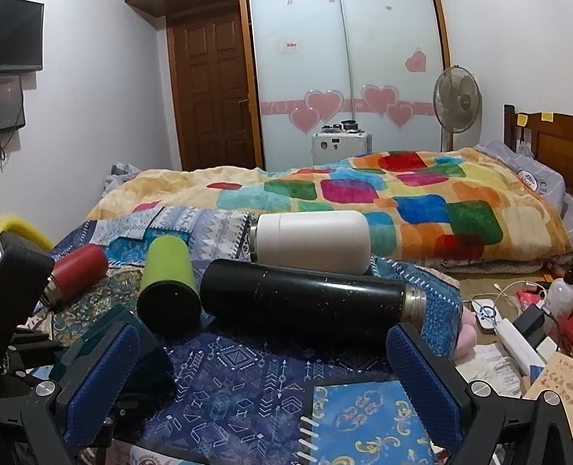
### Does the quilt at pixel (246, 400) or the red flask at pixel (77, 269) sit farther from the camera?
The red flask

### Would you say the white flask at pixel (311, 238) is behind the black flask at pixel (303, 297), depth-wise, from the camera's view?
Yes

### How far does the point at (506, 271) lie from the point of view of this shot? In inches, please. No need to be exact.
About 25 in

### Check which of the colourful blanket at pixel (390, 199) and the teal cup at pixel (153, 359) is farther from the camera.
The colourful blanket

